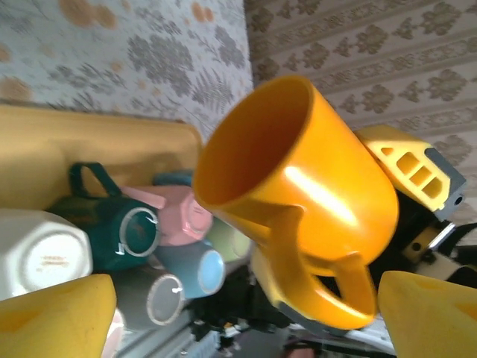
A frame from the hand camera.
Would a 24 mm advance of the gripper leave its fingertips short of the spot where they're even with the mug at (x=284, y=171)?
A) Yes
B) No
A) Yes
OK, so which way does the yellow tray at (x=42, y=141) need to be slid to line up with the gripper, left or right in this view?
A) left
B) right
B) right
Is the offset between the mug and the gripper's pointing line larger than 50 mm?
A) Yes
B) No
B) No
